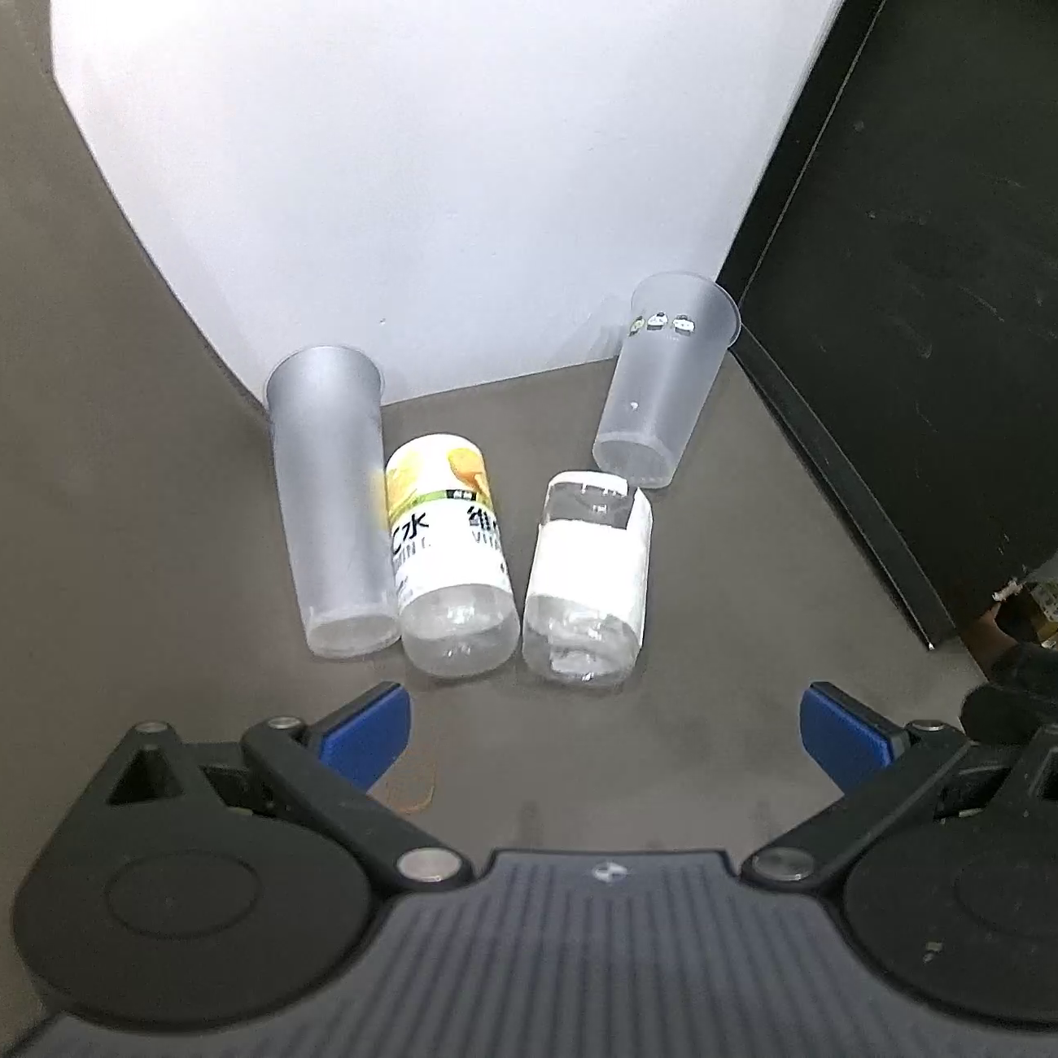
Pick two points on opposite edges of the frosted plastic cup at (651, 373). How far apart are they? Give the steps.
Real span ≈ 6.0 cm
Opposite edges: (618, 358), (705, 398)
Span in pixels = sqrt((705 - 618)^2 + (398 - 358)^2) = 96 px
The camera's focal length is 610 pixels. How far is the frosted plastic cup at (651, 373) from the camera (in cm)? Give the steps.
Distance = focal length * real span / span in pixels = 610 * 6.0 / 96 = 38.1 cm
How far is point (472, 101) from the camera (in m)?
0.29
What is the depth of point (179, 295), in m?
0.30
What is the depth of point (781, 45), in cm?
30.4
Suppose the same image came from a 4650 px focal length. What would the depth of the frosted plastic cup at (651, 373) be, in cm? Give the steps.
Distance = focal length * real span / span in pixels = 4650 * 6.0 / 96 = 290.6 cm
